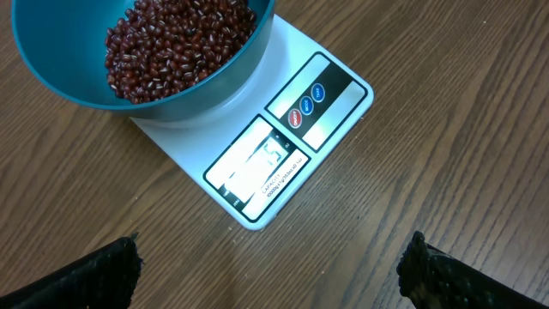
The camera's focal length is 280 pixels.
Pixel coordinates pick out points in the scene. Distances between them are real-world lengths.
Question: I'd like to know the distance between the point at (39, 146) and the point at (60, 68).
Answer: ~13 cm

Question: How much larger is the depth of the point at (39, 146) than that of the point at (60, 68)?
Answer: ~8 cm

Question: the depth at the point at (319, 60)?
Answer: ~23 cm

Question: What's the distance from my viewpoint to the point at (381, 100)?
Answer: ~24 cm

Question: The point at (319, 60) to the point at (228, 40), how far?
Answer: ~8 cm

